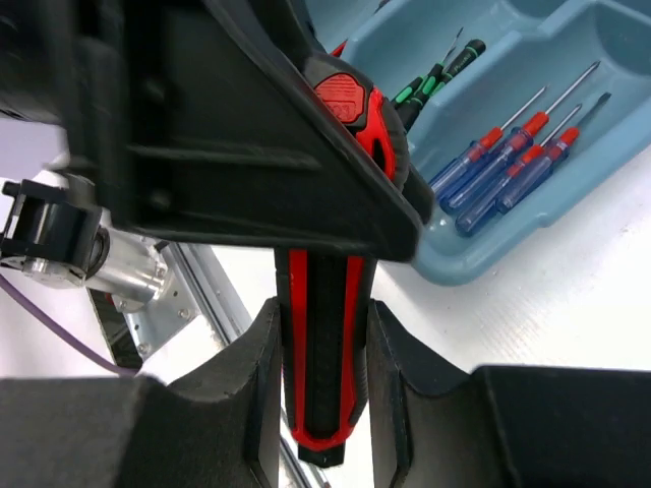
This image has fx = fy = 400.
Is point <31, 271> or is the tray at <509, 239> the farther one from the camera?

My answer is point <31, 271>.

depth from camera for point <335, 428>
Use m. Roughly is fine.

Maybe 0.14 m.

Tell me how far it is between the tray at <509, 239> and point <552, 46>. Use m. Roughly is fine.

Around 0.21 m, point to point.

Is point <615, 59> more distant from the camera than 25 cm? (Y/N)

Y

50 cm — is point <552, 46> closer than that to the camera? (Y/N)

Y

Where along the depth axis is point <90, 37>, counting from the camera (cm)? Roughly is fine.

Maybe 10 cm.

